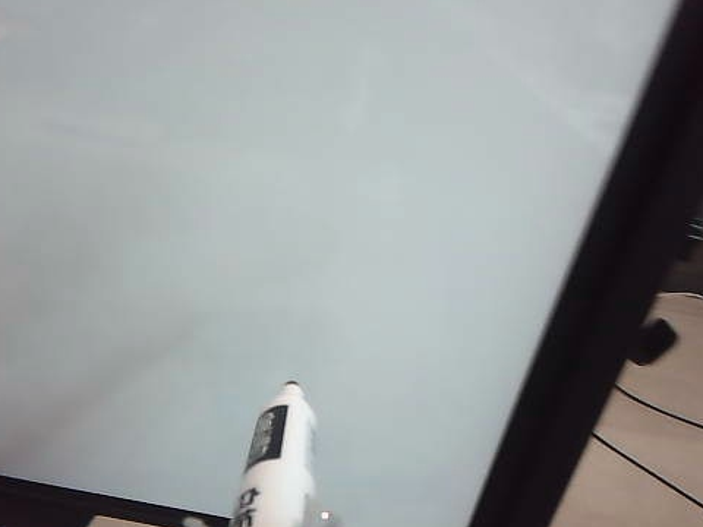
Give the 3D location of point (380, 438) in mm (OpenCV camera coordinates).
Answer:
(15, 92, 346)

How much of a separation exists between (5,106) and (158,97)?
0.07 meters

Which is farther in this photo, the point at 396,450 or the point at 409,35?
the point at 396,450

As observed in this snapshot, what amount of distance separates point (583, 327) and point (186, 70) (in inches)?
8.15

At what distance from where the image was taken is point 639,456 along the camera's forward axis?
1595 mm

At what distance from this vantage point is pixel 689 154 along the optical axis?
26.5cm

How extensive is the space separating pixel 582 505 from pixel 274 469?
1.45m

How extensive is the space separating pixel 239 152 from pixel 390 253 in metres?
0.08

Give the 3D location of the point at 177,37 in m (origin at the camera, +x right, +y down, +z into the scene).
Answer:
(-0.070, -0.092, 0.271)

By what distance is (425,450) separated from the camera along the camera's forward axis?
1.142 feet

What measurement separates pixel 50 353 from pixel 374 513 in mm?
194

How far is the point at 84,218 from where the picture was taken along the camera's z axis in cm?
30.5

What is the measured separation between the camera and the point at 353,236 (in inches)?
11.85

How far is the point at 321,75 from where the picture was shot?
0.895ft

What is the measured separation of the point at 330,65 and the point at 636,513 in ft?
4.67

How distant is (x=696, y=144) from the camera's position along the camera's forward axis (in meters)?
0.26

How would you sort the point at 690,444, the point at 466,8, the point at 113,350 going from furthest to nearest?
1. the point at 690,444
2. the point at 113,350
3. the point at 466,8

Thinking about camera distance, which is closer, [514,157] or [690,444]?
[514,157]

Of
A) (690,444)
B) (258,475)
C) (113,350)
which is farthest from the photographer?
(690,444)

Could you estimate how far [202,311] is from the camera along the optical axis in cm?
32.1

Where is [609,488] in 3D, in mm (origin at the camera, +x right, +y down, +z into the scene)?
(561, 489, 1468)

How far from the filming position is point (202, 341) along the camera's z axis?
0.33 metres

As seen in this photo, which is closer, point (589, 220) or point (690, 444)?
point (589, 220)
